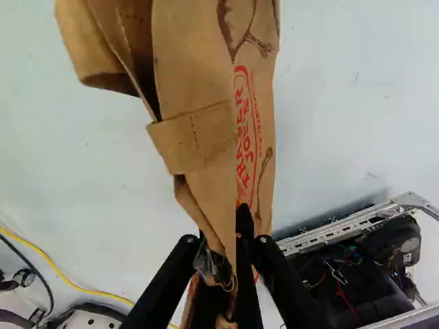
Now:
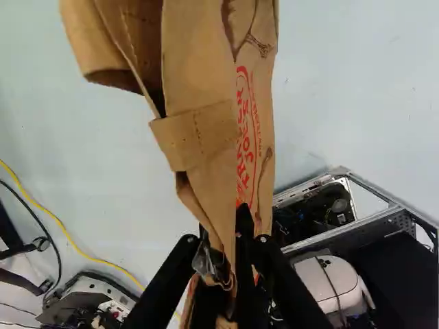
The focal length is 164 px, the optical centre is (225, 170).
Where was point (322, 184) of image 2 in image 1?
[388, 216]
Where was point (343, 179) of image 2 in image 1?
[414, 211]
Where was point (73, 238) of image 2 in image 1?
[62, 270]
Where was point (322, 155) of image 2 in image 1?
[384, 176]
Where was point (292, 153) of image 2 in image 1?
[347, 174]
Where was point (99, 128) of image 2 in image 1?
[84, 142]
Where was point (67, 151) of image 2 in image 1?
[41, 173]
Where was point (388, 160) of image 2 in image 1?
out of view
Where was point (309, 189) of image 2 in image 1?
[369, 222]
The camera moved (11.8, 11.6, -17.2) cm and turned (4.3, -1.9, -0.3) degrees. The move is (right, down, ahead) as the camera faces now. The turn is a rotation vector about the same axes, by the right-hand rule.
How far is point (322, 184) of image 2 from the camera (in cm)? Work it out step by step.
Match in image 1: (388, 216)
Lens distortion: small
With the camera's turn undone = (388, 216) rotated by (-4.3, 1.9, 0.3) degrees = (403, 232)
Shift in x = 403 - 322 = 81 px
Pixels from centre = 403 - 225 = 178 px
Depth = (focal length * move right - pixels from centre * move ahead) / shift = (164 * 11.8 - 178 * (-17.2)) / 81 = (1935.2 - (-3061.6)) / 81 = 4996.8 / 81 = 61.7 cm
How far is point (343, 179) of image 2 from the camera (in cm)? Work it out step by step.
Match in image 1: (414, 211)
Lens distortion: too large to triangulate
Depth ~ 58.7 cm
